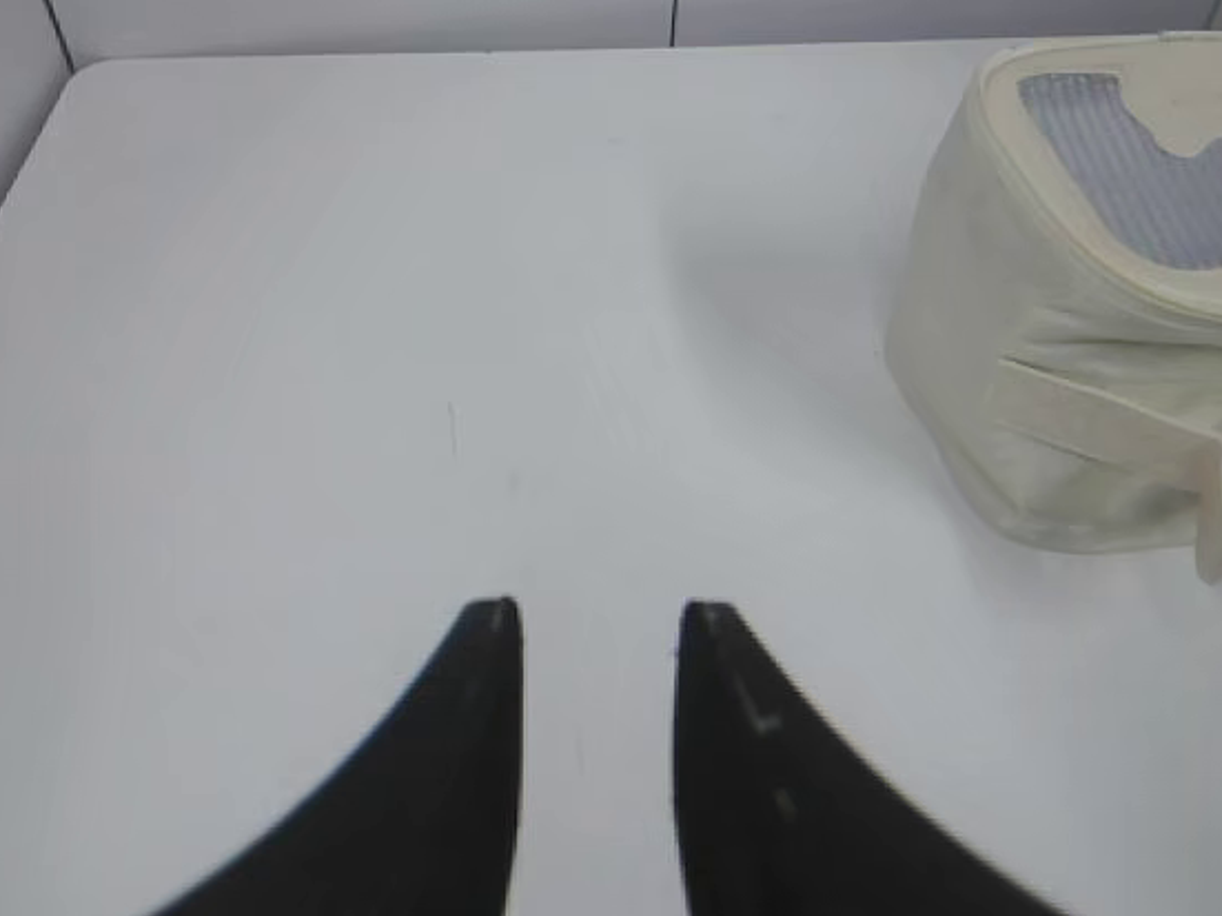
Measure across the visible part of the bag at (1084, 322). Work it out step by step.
True span ~ 20.1 cm
Edges: (1084, 41), (1084, 553)
Span in the image = 553 - 41 = 512 px
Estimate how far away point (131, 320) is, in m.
0.535
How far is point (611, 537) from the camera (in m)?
0.443
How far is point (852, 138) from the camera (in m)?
0.652
